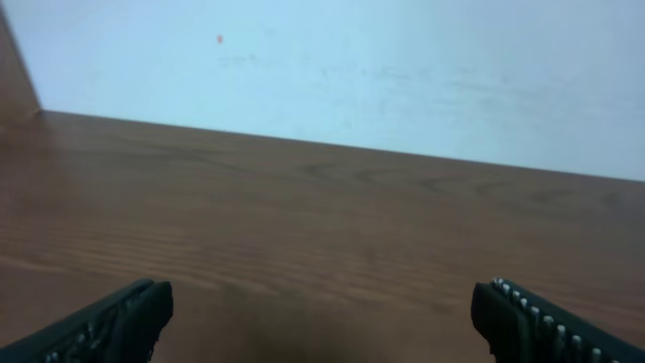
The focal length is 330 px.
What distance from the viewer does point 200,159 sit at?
53.2 cm

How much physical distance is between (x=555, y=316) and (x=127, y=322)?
9.8 cm

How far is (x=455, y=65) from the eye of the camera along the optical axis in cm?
54.1

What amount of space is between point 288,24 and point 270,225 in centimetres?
31.9

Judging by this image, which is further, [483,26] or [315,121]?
[315,121]

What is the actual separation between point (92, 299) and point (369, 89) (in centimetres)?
48.1

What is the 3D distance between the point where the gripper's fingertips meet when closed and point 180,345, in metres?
0.251

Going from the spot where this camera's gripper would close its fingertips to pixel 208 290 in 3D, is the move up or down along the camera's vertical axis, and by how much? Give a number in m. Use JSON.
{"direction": "down", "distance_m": 0.077}

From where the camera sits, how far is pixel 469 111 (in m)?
0.584

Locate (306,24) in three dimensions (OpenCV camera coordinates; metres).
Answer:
(-0.029, -0.248, 0.515)

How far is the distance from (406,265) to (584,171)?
503 millimetres

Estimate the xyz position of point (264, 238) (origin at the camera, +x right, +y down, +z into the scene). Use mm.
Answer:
(-74, 69, 401)

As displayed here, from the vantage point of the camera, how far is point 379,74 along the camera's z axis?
1.817 feet

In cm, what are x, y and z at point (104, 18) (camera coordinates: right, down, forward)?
(-35.6, -26.3, 52.2)

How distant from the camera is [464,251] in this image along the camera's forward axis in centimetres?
42.1

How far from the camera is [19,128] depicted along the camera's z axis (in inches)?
21.64

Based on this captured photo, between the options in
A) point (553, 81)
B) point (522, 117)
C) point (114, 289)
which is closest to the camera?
point (114, 289)

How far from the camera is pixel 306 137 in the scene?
625mm

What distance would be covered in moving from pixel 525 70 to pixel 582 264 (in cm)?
31.7

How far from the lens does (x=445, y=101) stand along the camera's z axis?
1.887 feet

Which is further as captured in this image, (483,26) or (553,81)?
(553,81)

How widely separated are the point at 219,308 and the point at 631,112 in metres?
0.736

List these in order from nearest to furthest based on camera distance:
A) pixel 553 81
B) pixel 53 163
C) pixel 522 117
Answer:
pixel 53 163 → pixel 553 81 → pixel 522 117

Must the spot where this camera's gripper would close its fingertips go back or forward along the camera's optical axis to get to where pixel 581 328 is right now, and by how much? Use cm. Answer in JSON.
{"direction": "back", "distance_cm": 2.8}

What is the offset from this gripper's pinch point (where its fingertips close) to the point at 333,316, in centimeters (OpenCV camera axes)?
(0.9, 9.9, 22.9)

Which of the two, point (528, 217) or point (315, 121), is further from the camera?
point (315, 121)

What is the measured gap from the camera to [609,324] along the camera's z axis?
0.352m
